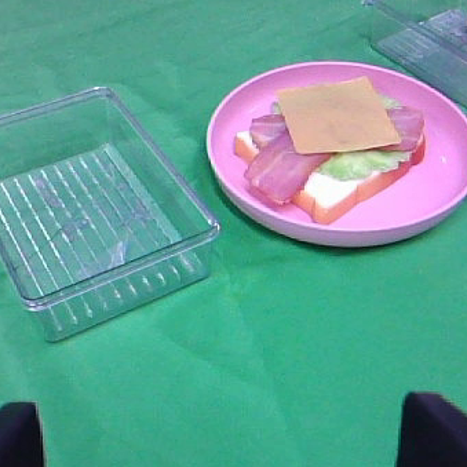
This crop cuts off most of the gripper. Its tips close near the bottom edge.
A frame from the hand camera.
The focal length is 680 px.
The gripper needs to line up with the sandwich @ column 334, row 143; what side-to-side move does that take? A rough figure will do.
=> 10cm to the right
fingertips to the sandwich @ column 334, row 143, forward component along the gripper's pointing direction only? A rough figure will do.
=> 42cm
